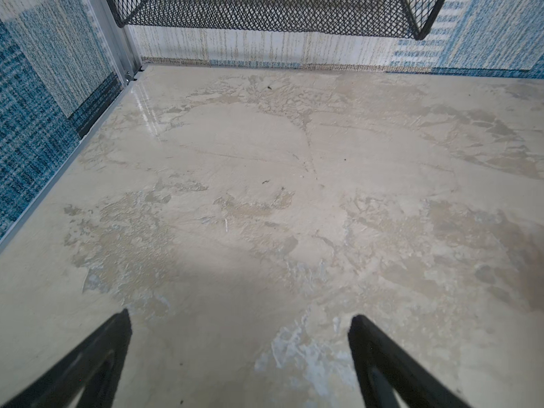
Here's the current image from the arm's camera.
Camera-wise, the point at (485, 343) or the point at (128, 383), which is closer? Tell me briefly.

Looks like the point at (128, 383).

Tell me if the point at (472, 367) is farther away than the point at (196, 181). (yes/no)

No.

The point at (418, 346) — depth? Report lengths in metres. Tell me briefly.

Roughly 0.159 meters.

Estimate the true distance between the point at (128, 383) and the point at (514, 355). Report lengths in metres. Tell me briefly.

0.236 meters or so.

